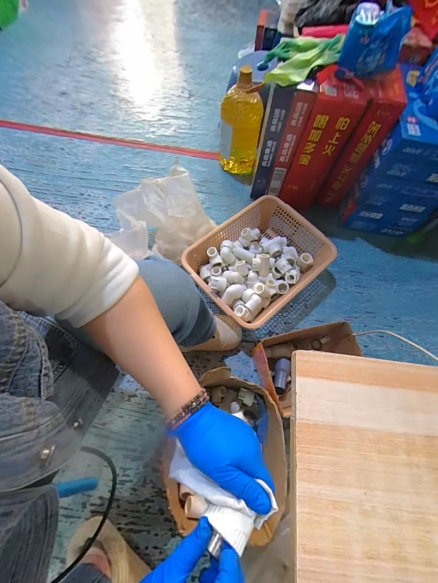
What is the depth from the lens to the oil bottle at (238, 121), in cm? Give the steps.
Edge pixels: (243, 65), (240, 176)
Physical size across the line of sight ≈ 43.3 cm
Size in pixels = sqrt((243 - 240)^2 + (176 - 65)^2) = 111 px
Focal length ≈ 240 px
Depth = focal length * physical size / size in pixels = 240 * 43.3 / 111 = 93.6 cm
